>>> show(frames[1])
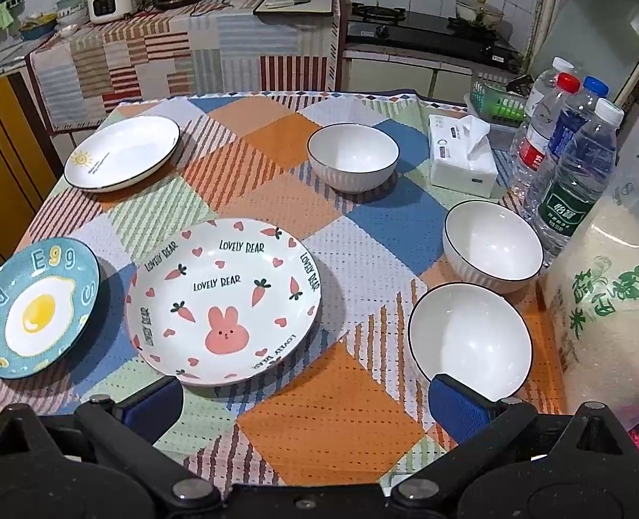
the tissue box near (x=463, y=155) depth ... 502 mm
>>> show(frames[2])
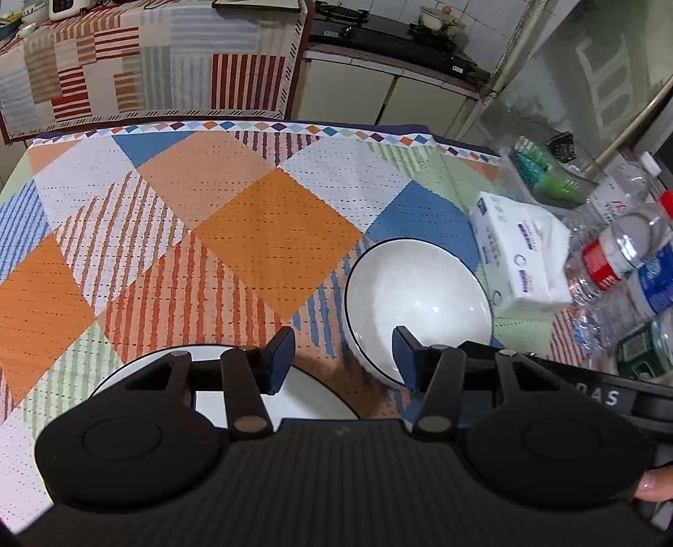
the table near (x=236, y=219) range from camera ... 291 mm
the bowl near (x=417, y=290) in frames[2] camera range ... 260 mm
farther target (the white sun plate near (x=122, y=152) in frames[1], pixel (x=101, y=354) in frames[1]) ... The white sun plate near (x=122, y=152) in frames[1]
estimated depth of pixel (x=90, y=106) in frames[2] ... 810 mm
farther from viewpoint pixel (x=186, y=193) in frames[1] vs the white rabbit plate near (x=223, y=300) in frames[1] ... Pixel (x=186, y=193) in frames[1]
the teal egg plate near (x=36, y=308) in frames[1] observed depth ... 374 mm
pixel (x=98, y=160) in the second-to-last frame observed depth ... 566 mm
